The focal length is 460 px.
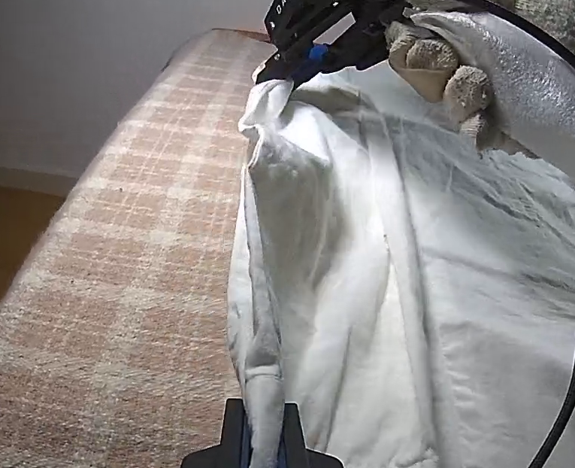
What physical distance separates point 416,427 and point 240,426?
0.073m

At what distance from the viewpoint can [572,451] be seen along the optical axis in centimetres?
15.0

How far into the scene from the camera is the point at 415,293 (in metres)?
0.202

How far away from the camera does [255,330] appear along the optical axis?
0.147 metres

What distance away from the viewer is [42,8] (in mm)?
596

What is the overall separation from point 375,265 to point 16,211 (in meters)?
0.734

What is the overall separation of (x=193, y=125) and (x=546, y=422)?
282 mm

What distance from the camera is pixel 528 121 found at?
0.189 metres

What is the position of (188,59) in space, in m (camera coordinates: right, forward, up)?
(-0.098, 0.446, 0.182)

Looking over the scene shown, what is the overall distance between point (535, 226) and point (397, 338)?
7.67 inches

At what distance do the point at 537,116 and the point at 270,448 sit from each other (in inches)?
7.02

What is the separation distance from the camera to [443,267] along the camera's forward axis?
23.3cm

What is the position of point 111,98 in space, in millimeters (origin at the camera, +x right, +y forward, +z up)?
(-281, 695, 229)

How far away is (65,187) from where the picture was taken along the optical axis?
0.781 meters

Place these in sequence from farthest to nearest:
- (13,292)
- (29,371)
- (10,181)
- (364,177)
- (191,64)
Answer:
(10,181), (191,64), (364,177), (13,292), (29,371)

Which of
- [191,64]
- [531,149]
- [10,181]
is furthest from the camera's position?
[10,181]

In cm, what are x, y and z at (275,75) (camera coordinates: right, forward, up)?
(-0.7, 32.4, 11.6)

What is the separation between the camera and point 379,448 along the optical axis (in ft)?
0.457

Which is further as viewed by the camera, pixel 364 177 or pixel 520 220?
pixel 520 220

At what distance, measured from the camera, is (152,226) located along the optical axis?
0.220m

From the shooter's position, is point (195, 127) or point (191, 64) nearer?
point (195, 127)

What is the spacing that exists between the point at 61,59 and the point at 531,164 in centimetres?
68.3

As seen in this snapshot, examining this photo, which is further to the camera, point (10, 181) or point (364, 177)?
point (10, 181)
